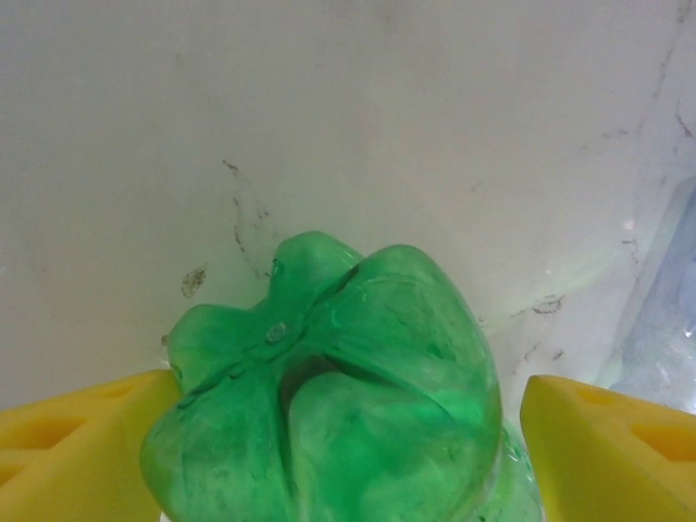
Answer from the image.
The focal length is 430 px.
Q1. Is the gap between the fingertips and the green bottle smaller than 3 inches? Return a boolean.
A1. True

